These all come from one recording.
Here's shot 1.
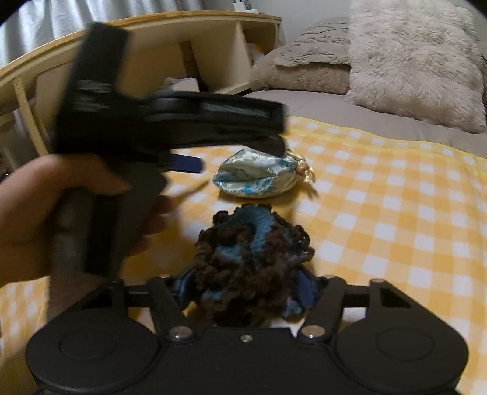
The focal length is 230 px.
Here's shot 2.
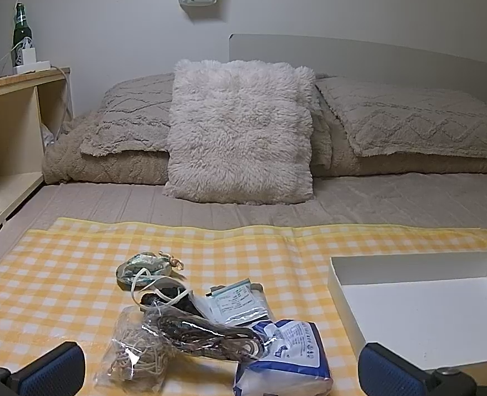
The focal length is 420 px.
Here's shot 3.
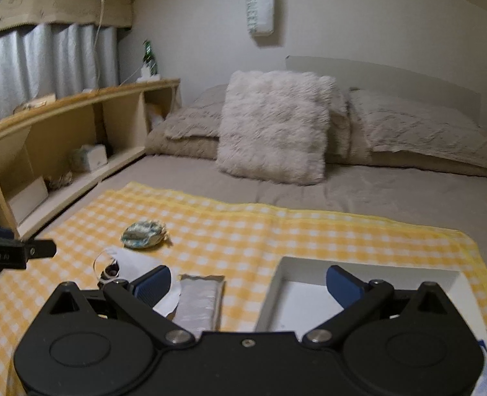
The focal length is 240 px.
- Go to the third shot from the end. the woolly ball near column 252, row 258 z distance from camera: 0.112 meters.
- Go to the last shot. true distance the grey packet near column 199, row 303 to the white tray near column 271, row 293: 0.103 meters.
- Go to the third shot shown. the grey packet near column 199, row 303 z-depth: 0.317 meters.
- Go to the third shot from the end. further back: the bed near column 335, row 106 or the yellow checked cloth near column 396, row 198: The bed.
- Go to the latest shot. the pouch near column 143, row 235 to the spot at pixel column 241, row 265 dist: 0.198 meters.
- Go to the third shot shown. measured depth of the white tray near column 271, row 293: 0.309 meters.
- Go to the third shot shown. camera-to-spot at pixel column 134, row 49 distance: 1.098 meters.
